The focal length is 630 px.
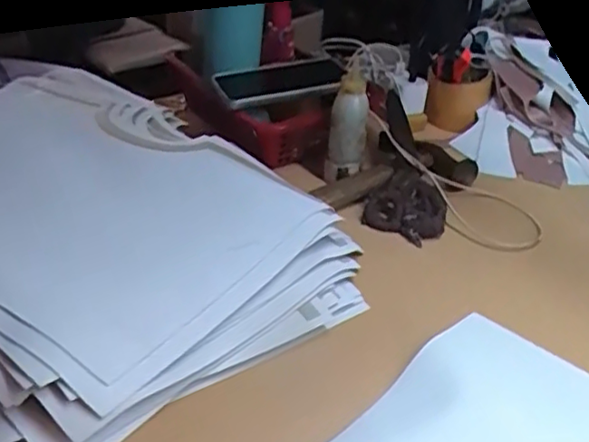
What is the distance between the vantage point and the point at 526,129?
80.1 cm

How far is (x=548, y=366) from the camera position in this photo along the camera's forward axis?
48.7 cm

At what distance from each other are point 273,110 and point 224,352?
354mm

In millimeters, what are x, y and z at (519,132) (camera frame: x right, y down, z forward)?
(287, -113, 800)

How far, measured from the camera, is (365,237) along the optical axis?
2.077 ft

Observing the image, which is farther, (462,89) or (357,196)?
(462,89)

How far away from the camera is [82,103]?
0.643 metres

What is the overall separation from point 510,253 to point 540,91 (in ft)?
0.908

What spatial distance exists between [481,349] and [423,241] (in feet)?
0.510

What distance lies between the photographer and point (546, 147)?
78.8 cm

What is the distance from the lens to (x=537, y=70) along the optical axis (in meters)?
0.825

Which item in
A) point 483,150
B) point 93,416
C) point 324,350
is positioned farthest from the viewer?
point 483,150

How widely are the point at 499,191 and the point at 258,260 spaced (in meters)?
0.340

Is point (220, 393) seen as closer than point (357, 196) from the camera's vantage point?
Yes

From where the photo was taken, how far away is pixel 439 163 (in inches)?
28.21

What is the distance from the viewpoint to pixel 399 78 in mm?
819

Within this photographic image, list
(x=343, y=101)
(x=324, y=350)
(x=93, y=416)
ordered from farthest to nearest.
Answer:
(x=343, y=101)
(x=324, y=350)
(x=93, y=416)

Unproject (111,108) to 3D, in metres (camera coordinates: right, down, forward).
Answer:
(-0.196, -0.120, 0.670)

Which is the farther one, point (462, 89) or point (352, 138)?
point (462, 89)

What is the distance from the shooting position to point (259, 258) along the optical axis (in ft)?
1.731

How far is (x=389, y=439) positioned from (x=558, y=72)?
23.88 inches

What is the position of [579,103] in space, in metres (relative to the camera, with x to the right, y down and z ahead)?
(0.366, -0.151, 0.806)

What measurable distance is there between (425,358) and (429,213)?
19.0 centimetres
